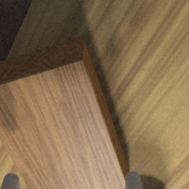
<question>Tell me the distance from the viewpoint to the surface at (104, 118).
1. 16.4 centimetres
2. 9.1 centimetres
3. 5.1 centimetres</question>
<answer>1</answer>
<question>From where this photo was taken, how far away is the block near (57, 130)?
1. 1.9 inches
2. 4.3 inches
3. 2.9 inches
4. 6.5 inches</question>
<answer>4</answer>
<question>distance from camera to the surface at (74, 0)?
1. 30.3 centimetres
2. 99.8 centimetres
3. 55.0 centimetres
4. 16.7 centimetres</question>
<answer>4</answer>
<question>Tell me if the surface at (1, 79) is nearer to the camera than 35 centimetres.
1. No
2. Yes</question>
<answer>2</answer>
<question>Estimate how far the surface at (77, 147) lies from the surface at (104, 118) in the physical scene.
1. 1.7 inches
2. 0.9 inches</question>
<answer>2</answer>
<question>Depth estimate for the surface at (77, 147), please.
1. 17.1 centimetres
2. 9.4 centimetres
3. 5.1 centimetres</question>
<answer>1</answer>
